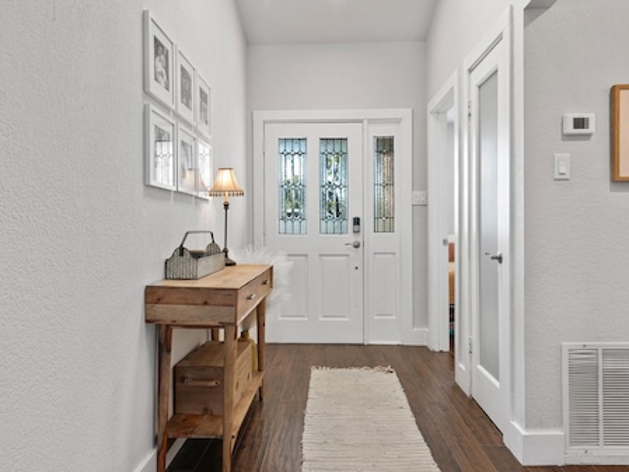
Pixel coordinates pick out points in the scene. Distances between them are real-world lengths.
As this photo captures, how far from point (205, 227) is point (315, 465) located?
1446mm

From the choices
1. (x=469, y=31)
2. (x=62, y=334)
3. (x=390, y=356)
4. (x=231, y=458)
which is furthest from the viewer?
(x=390, y=356)

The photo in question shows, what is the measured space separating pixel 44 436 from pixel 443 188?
3.65 metres

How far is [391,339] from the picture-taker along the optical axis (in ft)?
14.9

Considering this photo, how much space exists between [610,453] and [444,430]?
735 millimetres

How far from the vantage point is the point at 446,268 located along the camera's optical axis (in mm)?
4277

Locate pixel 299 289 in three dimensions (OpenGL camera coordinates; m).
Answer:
(-0.14, -0.49, -4.58)

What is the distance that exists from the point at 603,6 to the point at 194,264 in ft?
7.17

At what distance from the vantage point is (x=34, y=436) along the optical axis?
1.20 m

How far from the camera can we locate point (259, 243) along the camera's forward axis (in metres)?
4.58

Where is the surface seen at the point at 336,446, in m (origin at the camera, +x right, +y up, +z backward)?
(0.11, -1.00, -2.39)

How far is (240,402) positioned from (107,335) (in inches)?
35.5

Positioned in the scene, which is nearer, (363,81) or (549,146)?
(549,146)

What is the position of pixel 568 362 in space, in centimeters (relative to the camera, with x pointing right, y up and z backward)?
(113, -56, -225)

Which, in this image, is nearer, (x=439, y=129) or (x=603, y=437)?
(x=603, y=437)

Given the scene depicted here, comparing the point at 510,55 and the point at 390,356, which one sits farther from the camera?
the point at 390,356

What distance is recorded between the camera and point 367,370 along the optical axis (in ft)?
12.1

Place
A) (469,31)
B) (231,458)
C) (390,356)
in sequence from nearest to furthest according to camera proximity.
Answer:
(231,458) → (469,31) → (390,356)

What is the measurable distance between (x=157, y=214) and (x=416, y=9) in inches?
121

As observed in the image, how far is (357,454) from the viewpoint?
2294 millimetres

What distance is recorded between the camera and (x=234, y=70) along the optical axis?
154 inches

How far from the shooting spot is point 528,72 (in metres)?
2.23

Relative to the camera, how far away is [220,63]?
132 inches
